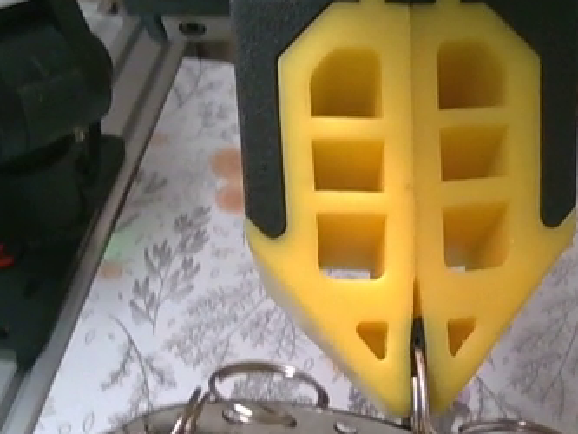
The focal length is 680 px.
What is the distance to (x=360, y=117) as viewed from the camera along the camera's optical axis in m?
0.111

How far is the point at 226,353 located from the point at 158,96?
0.269 meters

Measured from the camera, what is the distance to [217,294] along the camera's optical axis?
0.423 m

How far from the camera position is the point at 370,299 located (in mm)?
102

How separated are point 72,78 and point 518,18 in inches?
11.80

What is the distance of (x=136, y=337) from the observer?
0.394m

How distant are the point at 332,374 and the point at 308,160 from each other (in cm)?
30.0

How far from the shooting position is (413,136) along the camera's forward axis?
0.101 metres

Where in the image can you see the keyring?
(420, 415)

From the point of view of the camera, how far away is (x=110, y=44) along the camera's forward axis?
2.076 ft

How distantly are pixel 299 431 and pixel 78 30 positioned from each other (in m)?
0.306

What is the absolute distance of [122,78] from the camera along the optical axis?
59.6 cm

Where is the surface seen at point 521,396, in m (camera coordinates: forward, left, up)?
(0.379, -0.137, -0.106)

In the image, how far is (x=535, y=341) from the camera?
413mm

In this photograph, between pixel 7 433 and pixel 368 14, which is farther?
pixel 7 433

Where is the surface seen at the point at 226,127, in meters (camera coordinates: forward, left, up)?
(0.557, 0.048, 0.070)

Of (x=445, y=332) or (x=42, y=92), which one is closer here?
(x=445, y=332)
